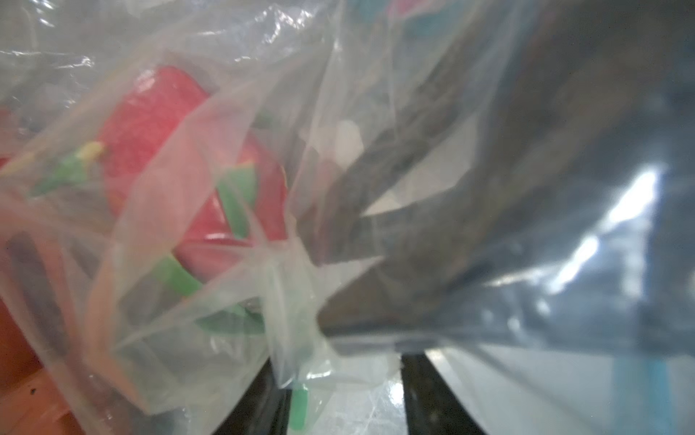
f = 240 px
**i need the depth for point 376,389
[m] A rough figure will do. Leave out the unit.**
0.18

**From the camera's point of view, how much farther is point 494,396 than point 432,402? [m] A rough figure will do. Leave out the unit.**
0.11

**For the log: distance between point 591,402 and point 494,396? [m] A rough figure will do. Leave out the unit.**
0.07

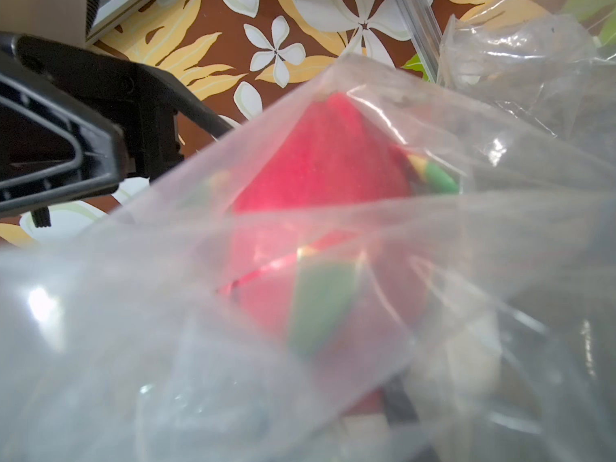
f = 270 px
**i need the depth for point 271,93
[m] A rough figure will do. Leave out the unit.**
0.47

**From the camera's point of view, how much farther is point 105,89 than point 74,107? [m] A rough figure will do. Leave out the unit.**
0.06

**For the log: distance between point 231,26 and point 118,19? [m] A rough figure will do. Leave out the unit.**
0.14

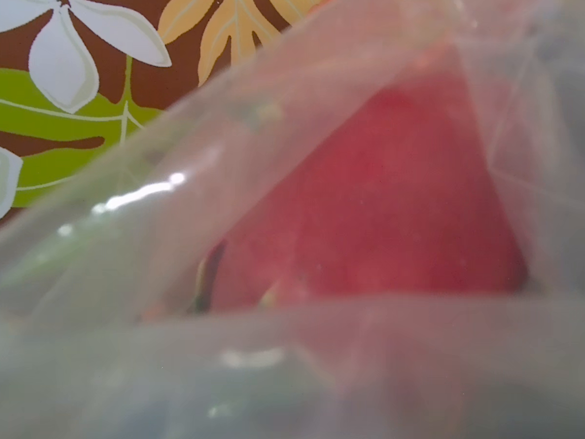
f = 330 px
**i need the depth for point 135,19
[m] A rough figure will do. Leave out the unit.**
0.28

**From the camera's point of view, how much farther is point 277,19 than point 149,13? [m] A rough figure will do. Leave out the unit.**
0.05

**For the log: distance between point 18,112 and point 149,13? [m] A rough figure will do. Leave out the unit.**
0.12

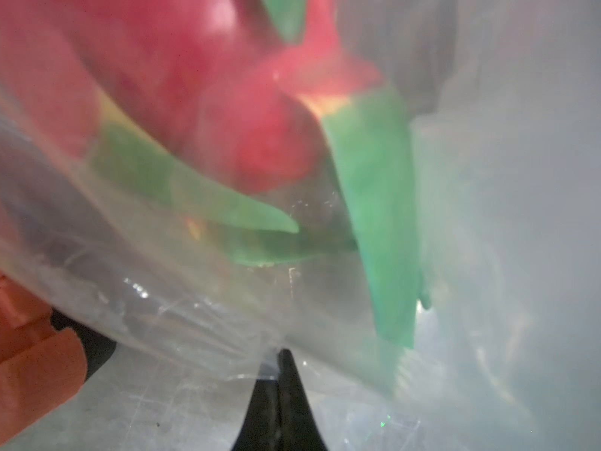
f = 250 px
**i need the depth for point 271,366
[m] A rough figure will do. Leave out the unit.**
0.08

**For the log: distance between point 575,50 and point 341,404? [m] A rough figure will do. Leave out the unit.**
0.17

